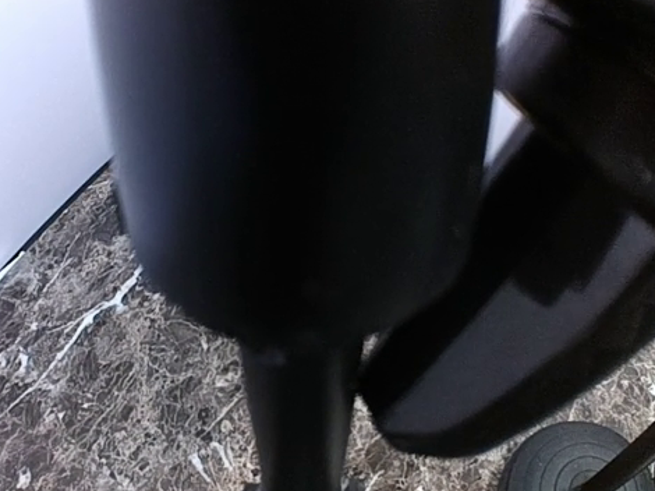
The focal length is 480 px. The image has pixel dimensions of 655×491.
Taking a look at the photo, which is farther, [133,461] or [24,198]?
[24,198]

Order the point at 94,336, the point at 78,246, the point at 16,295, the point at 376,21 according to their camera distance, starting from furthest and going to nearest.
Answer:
1. the point at 78,246
2. the point at 16,295
3. the point at 94,336
4. the point at 376,21

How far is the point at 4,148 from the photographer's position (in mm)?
410

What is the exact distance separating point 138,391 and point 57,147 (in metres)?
0.33

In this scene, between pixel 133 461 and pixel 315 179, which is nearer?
pixel 315 179

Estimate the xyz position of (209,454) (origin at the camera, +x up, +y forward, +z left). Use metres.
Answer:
(-0.134, 0.281, 0.074)

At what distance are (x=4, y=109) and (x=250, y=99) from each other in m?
0.51

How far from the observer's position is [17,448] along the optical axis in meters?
0.27

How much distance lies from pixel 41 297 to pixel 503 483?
15.81 inches

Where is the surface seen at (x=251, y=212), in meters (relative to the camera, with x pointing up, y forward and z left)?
(0.002, 0.034, 0.005)

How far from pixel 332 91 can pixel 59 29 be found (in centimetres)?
56.3

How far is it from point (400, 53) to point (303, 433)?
0.132 feet

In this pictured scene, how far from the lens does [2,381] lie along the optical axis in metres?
0.31

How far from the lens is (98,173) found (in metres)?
0.55

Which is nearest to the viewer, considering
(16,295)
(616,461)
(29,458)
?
(616,461)

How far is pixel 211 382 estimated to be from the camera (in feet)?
1.06

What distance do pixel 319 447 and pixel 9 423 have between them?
35.0 centimetres

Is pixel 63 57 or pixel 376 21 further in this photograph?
pixel 63 57

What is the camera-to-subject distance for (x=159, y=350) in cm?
34.2

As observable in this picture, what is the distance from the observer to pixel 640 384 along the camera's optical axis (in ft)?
1.00

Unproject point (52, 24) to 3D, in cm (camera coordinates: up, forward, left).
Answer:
(24.8, 43.0, 30.2)

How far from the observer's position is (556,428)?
0.887ft

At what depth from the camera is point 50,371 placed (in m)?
0.32
